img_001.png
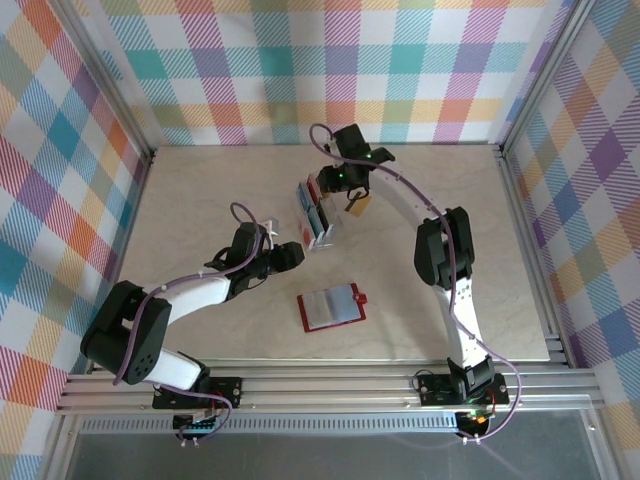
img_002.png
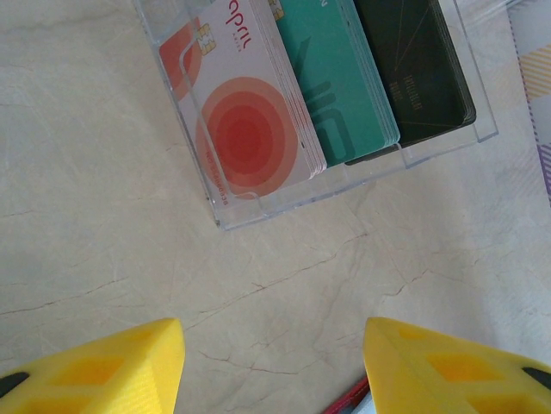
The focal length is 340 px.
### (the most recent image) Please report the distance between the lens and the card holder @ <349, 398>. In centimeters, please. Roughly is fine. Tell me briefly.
That's 20 cm.

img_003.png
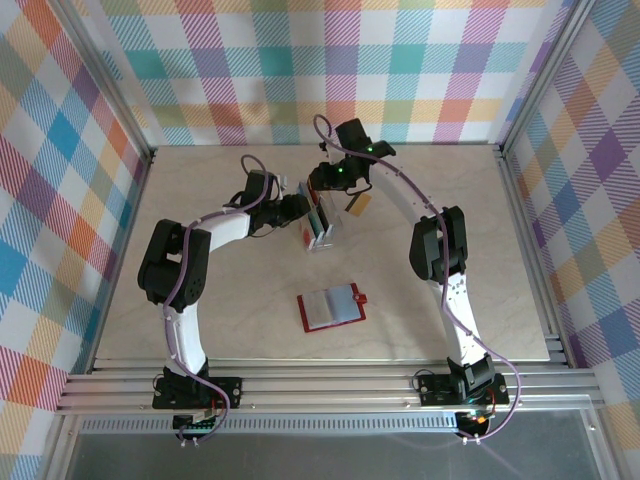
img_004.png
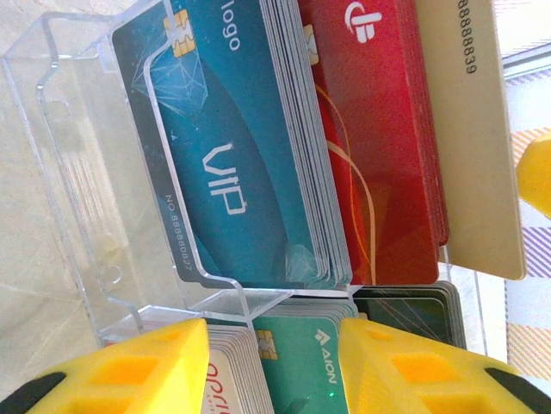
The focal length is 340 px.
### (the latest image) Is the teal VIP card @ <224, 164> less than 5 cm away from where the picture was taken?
no

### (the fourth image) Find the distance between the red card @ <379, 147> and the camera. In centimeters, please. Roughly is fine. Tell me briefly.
Maybe 9 cm.

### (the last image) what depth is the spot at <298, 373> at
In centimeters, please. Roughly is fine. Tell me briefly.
11 cm from the camera.

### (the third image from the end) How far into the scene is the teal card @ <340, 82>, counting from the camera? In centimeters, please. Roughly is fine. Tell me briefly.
I'd say 14 cm.

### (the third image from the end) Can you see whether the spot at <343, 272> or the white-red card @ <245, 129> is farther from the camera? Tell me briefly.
The spot at <343, 272> is the farther one.

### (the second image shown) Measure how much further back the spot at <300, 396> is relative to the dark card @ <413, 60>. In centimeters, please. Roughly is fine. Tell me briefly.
Just about 4 cm.

